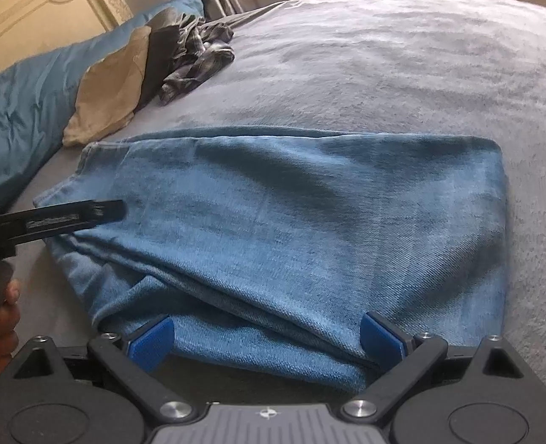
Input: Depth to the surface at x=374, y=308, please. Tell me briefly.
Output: Estimated at 6.2 inches.
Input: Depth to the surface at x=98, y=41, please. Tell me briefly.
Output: Estimated at 29.3 inches.
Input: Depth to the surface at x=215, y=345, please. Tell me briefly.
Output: Estimated at 6.3 inches.
